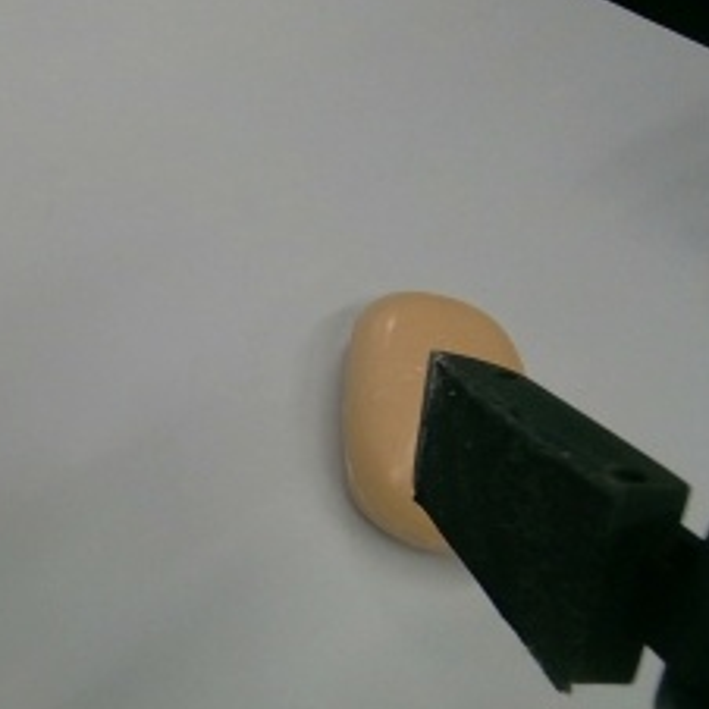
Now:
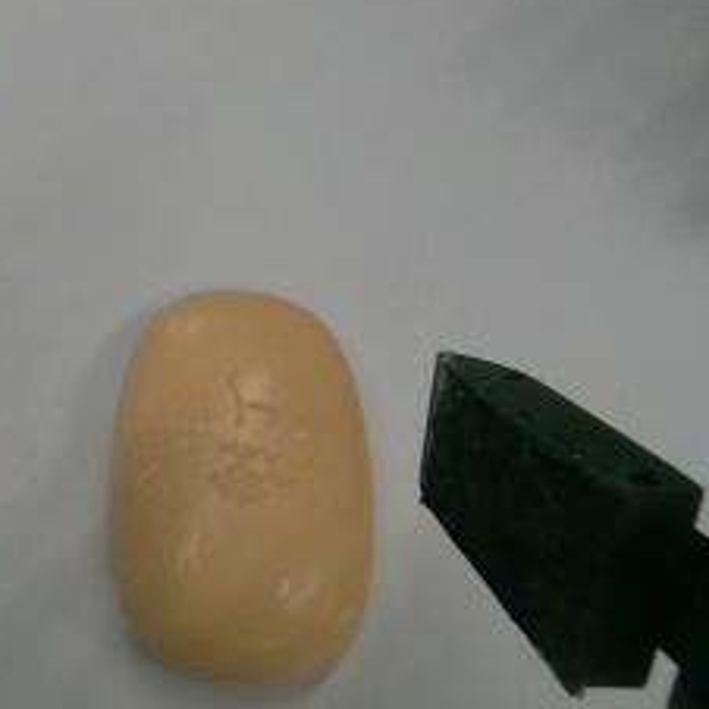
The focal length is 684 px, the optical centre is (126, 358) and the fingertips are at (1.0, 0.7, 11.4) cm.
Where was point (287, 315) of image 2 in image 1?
[466, 313]
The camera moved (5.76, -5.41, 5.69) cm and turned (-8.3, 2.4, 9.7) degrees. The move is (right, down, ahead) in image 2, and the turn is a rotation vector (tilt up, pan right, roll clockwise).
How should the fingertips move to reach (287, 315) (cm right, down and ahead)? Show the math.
In image 1: (466, 313)
Lens distortion: small
Corrected for the turn = (466, 313) rotated by (8.3, -2.4, -9.7) degrees = (419, 159)
Parallax in y = 159 − 315 = -156 px
Pixels from centre = 159 − 358 = -199 px
Depth = (focal length × move down − pixels from centre × move ahead) ÷ parallax = (684 × (-5.41) − (-199) × 5.69) ÷ (-156) = (-3700.44 − (-1132.31)) ÷ (-156) = -2568.13 ÷ (-156) = 16.5 cm
Right of the camera = (x − centre x) × depth ÷ focal length = (287 − 126) × 16.5 ÷ 684 = 3.9 cm
Down from the camera = (y − centre y) × depth ÷ focal length = (315 − 358) × 16.5 ÷ 684 = -1.0 cm
From the fingertips = (right, down, depth) − fingertips = (3.9, -1.0, 16.5) − (1.0, 0.7, 11.4) = (2.9, -1.7, 5.1) cm
Would the fingertips close on that exact spot? no
